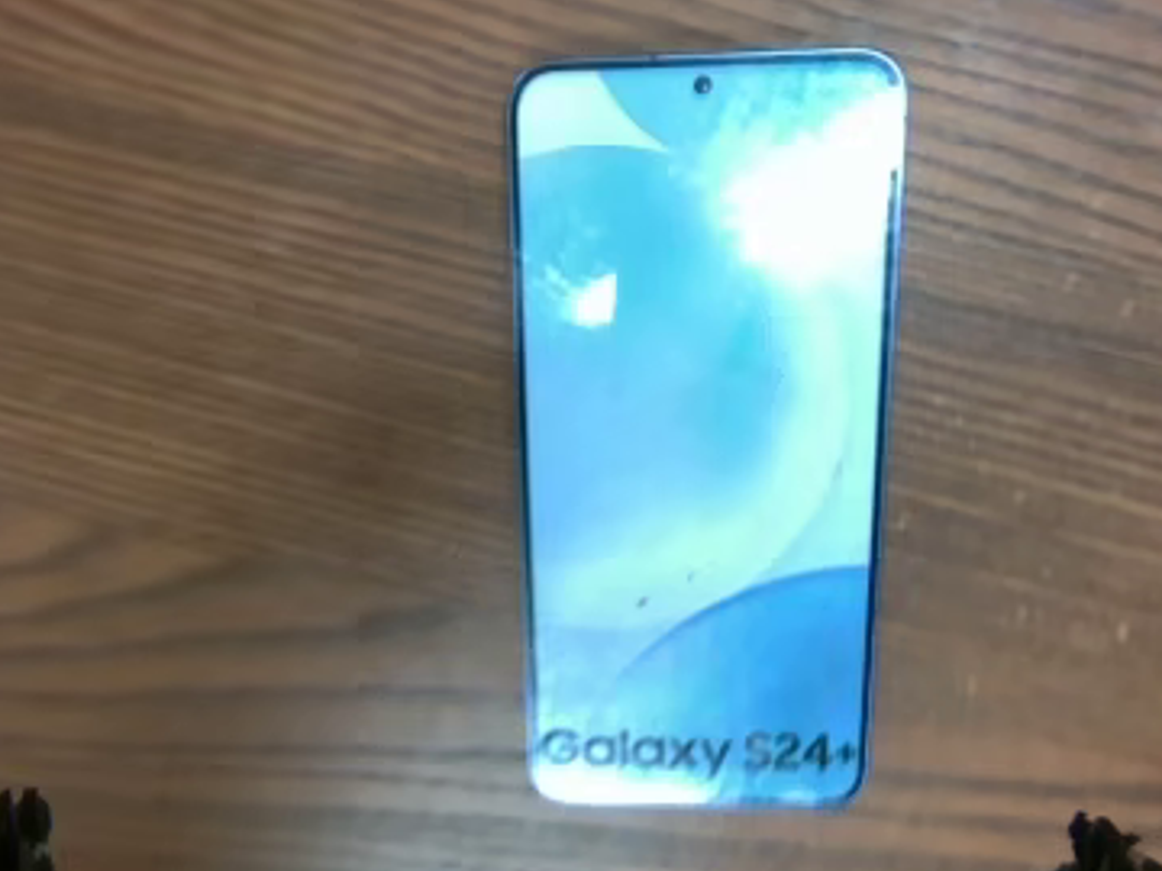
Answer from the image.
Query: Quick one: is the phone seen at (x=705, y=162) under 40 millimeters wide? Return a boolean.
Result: false
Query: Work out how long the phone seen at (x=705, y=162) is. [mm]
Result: 155
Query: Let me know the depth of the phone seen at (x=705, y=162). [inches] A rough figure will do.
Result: 8
